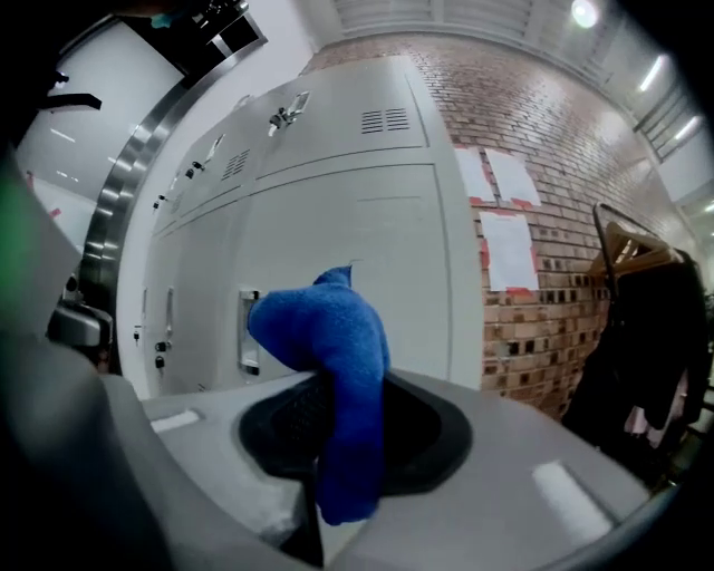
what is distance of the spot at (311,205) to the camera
about 187 millimeters

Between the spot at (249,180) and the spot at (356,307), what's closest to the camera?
the spot at (356,307)

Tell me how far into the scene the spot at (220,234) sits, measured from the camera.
about 226 millimeters

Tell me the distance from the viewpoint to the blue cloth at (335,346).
about 91 millimeters

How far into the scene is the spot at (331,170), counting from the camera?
about 187 millimeters

